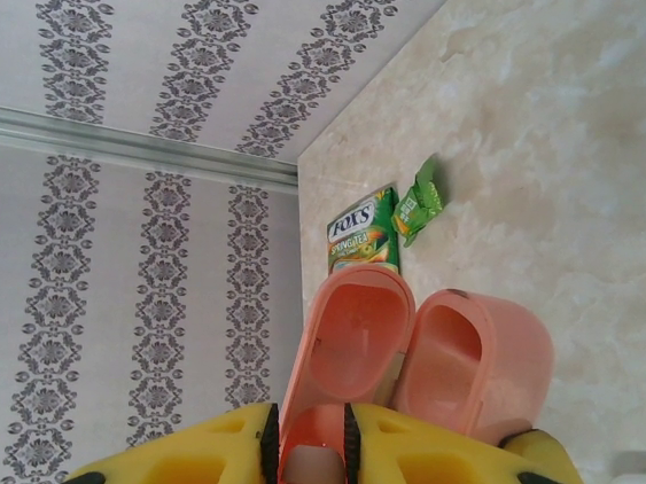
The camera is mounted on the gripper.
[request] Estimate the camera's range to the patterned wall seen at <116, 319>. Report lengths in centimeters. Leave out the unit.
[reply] 61.5
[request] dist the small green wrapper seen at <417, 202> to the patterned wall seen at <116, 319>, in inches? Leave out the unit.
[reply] 17.3
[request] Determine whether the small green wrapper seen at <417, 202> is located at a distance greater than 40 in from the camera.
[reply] No
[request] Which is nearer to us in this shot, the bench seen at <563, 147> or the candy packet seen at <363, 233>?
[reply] bench
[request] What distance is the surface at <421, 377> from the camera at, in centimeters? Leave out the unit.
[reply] 9.5
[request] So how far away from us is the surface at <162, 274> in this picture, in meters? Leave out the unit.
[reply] 0.663
